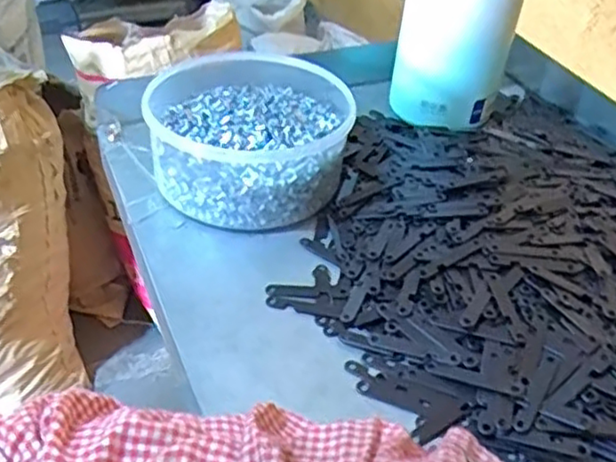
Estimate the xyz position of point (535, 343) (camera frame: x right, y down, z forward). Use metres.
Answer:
(0.126, 0.062, 0.388)

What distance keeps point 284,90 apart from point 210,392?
0.278 meters

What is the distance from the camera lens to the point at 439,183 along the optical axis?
50.8 centimetres

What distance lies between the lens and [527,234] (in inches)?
18.06

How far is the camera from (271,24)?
2.154m

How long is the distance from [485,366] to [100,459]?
0.217 metres

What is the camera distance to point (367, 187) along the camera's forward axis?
51.6 cm

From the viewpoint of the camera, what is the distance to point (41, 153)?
3.769ft

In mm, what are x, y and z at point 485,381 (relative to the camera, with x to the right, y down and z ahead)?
(95, 81, 373)

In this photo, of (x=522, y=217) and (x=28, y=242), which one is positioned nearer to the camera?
(x=522, y=217)

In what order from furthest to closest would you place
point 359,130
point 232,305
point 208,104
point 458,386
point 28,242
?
point 28,242
point 359,130
point 208,104
point 232,305
point 458,386

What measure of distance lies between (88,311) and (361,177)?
112.1cm

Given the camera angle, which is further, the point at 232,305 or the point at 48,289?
the point at 48,289

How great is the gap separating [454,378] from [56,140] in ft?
3.415

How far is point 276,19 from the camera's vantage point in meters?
2.167

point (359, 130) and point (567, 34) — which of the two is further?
point (567, 34)

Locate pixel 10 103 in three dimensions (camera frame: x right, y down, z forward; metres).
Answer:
(-0.532, -0.228, 1.197)

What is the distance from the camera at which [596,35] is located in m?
1.538

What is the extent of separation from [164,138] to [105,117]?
0.116m

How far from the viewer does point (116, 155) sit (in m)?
0.554

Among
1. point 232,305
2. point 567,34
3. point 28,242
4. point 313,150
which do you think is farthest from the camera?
point 567,34

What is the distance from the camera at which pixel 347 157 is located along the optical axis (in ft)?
1.789

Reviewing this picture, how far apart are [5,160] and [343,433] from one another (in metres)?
0.973
